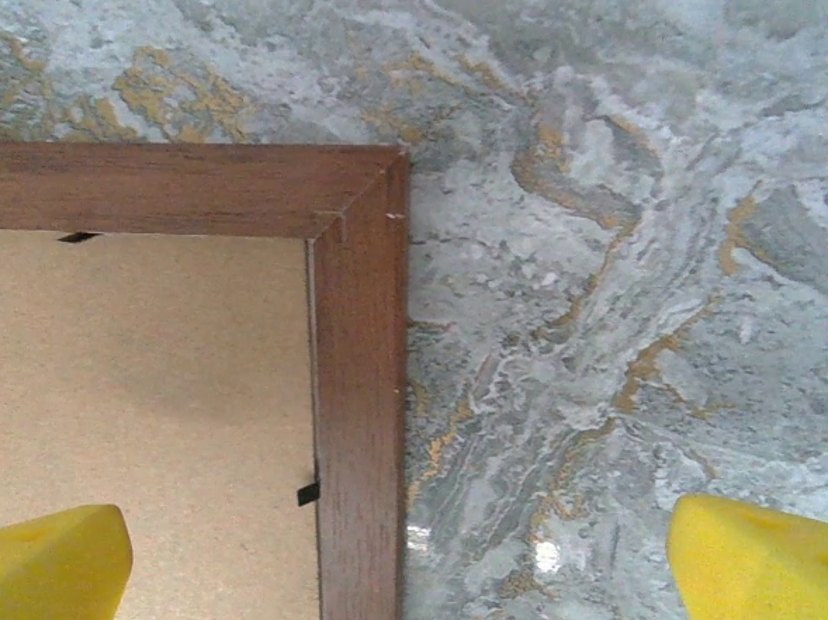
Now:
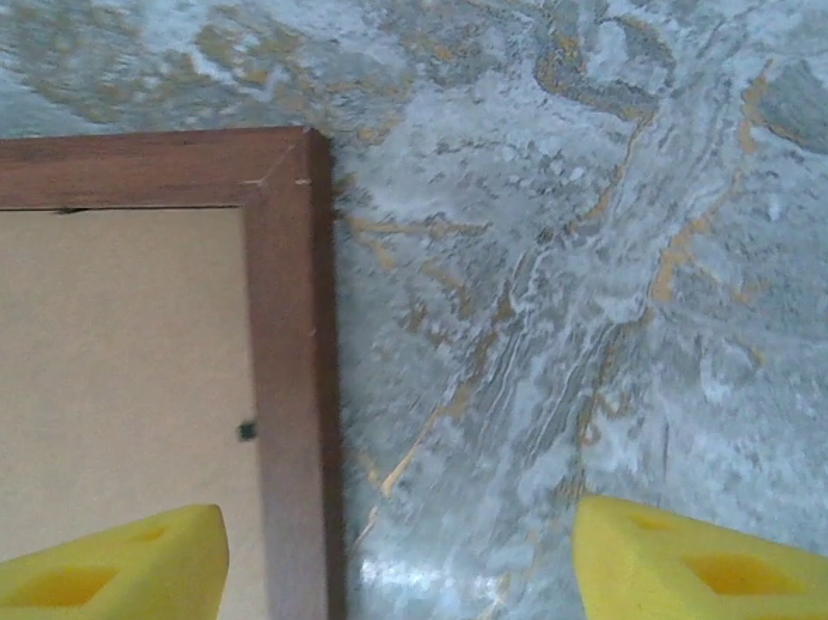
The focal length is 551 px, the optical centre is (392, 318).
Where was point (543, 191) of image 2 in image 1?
[512, 294]
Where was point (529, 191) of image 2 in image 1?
[497, 293]
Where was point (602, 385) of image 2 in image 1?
[557, 488]
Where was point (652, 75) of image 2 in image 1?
[639, 183]
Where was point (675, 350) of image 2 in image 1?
[633, 459]
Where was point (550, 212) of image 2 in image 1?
[518, 316]
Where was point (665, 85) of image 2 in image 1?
[651, 195]
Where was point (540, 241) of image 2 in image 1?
[505, 344]
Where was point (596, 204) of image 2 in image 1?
[567, 312]
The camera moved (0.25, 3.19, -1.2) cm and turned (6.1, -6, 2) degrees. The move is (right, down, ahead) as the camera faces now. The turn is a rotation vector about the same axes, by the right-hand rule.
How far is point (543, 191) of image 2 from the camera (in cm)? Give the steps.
Match in image 1: (512, 294)
Lens distortion: small
Without the rotation = (512, 294) rotated by (-6.1, 6, -2) degrees = (574, 348)
Disparity in y = 348 − 191 = 157 px
Pixels from centre = 348 − 318 = 30 px
Depth = (focal length × move down − pixels from centre × move ahead) ÷ disparity = (551 × 3.19 − 30 × (-1.2)) ÷ 157 = (1757.69 − (-36)) ÷ 157 = 1793.69 ÷ 157 = 11.4 cm
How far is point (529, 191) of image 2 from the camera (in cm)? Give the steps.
Match in image 1: (497, 293)
Lens distortion: small
Without the rotation = (497, 293) rotated by (-6.1, 6, -2) degrees = (558, 347)
Disparity in y = 347 − 191 = 156 px
Pixels from centre = 347 − 318 = 29 px
Depth = (focal length × move down − pixels from centre × move ahead) ÷ disparity = (551 × 3.19 − 29 × (-1.2)) ÷ 156 = (1757.69 − (-34.8)) ÷ 156 = 1792.49 ÷ 156 = 11.5 cm
